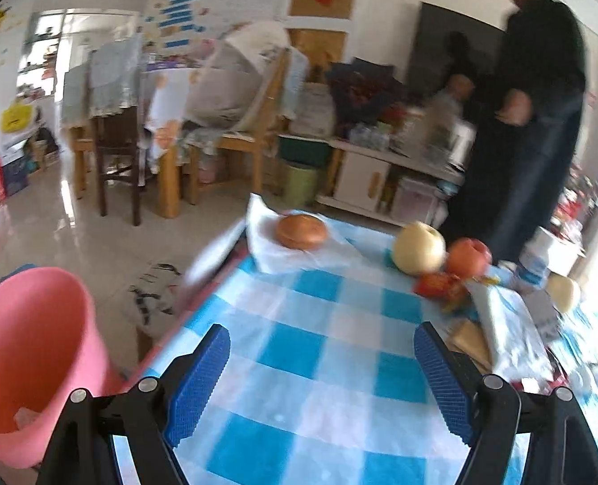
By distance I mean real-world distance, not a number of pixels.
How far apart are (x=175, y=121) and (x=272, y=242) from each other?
1040 mm

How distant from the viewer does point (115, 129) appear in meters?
0.993

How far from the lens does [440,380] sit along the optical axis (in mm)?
77

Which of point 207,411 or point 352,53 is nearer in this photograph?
point 207,411

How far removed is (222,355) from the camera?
4.14 inches

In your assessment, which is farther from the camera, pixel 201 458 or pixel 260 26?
pixel 260 26

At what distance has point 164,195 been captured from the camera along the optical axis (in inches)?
49.26

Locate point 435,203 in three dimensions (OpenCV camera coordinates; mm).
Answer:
(688, -206, 1272)

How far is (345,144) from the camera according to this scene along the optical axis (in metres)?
1.335

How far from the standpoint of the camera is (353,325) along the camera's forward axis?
0.282 metres

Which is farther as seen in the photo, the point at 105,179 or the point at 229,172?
the point at 229,172

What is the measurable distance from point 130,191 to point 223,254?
1618 millimetres

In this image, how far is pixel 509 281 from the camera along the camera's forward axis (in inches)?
15.88

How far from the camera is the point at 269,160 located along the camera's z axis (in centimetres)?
159.0

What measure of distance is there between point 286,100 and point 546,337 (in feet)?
4.301

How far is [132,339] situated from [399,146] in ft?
4.711

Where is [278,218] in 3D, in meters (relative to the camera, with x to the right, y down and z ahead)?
(-0.032, -0.037, 0.423)

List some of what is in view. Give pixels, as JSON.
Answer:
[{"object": "smooth pink bucket", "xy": [23, 361]}]
